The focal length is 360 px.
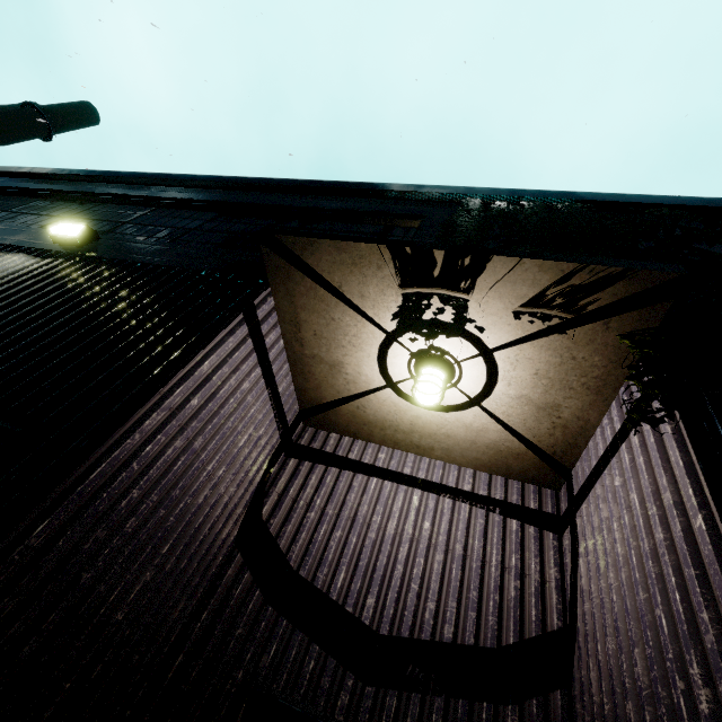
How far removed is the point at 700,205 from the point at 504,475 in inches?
146

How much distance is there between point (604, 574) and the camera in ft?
8.17

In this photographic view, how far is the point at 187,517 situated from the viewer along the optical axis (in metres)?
2.84

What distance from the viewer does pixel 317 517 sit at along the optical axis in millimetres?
3711

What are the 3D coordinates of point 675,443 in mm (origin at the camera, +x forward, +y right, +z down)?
(1978, 1721, 454)

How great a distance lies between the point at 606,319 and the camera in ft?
8.20

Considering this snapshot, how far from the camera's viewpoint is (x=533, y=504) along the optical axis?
3699mm

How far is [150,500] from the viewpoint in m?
2.44

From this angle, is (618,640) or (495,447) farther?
(495,447)

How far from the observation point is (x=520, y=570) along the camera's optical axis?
325 cm

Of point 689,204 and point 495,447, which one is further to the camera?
point 689,204

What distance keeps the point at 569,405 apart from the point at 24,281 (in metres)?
5.35

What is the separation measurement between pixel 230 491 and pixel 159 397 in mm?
1384

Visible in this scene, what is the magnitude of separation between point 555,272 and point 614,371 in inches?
37.8

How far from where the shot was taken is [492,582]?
319cm

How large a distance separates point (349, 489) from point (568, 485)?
2213 mm

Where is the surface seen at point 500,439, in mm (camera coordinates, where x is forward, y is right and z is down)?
(3592, 1386, 780)

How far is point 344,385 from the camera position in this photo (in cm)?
386

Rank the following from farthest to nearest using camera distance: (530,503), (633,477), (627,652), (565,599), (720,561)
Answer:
(530,503) → (565,599) → (633,477) → (627,652) → (720,561)

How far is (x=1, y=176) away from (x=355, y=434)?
30.1 ft

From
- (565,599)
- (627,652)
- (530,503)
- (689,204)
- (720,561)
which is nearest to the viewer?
(720,561)

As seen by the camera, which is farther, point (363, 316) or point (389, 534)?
point (389, 534)

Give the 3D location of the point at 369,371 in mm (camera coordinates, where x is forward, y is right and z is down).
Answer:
(3605, 85, 107)
